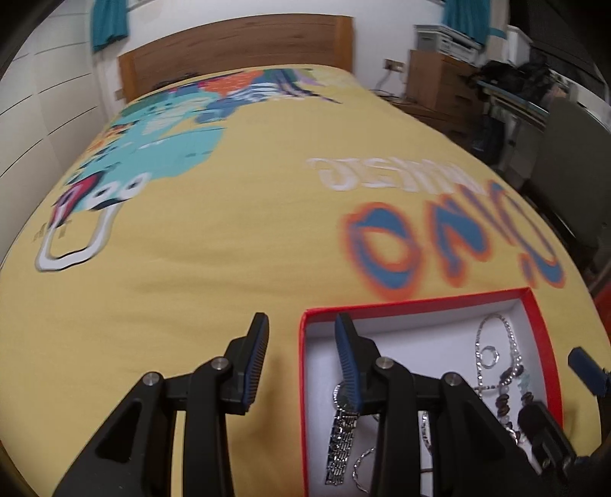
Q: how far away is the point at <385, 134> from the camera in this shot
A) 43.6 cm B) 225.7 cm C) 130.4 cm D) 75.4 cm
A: A
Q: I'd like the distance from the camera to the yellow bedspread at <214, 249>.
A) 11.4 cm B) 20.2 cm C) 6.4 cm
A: B
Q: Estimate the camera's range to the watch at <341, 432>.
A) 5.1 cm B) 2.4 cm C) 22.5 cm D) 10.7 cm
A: D
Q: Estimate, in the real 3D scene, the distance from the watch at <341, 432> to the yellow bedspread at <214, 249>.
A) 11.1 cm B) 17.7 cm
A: B
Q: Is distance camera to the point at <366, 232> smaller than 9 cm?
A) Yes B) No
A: B
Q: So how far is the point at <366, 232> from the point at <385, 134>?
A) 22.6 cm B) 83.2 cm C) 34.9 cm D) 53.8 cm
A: C
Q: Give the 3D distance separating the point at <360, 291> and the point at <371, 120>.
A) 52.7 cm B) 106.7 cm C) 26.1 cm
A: A
